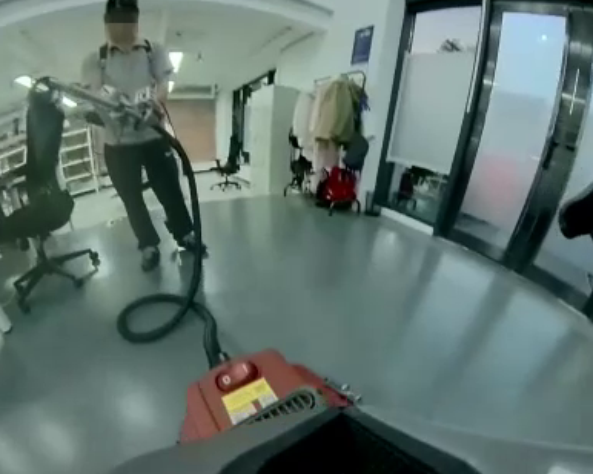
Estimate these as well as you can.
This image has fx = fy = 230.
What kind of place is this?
An office-like room

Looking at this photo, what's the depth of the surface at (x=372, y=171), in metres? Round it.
The surface at (x=372, y=171) sits about 2.5 meters away.

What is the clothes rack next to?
The glass doors

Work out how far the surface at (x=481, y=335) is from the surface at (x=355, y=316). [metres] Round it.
Looks like 0.6 meters.

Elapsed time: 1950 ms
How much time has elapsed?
The elapsed time is 1950 ms.

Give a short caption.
Cleaning up indoors with a red machine

